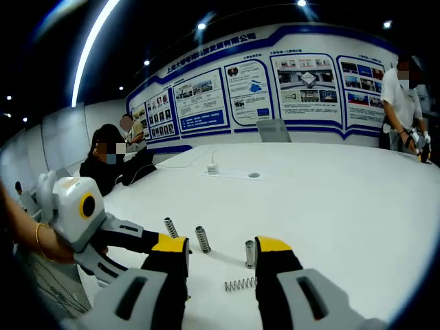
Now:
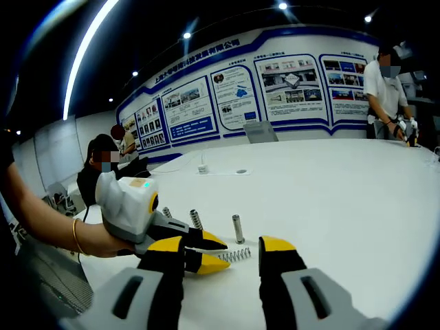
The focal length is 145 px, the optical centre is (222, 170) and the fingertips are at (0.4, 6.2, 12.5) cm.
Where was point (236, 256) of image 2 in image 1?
[245, 283]
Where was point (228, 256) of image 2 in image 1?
[236, 283]
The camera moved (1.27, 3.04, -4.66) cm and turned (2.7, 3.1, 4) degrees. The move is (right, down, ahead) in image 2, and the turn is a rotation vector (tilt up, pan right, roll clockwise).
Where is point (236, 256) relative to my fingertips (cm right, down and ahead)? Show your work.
Same point in image 1: (245, 283)
Lens distortion: too large to triangulate
Depth ≈ 19.9 cm
Right of the camera ≈ 2.2 cm
Down from the camera ≈ 13.6 cm
From the fingertips = (right, down, depth) − fingertips = (2.2, 13.6, 19.9) − (0.4, 6.2, 12.5) = (1.8, 7.4, 7.4) cm
Between the fingers? no
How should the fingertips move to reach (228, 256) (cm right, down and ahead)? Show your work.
Same point in image 1: (236, 283)
Lens distortion: too large to triangulate
Depth ≈ 19.7 cm
Right of the camera ≈ 0.9 cm
Down from the camera ≈ 13.5 cm
From the fingertips = (right, down, depth) − fingertips = (0.9, 13.5, 19.7) − (0.4, 6.2, 12.5) = (0.5, 7.3, 7.2) cm
Between the fingers? no
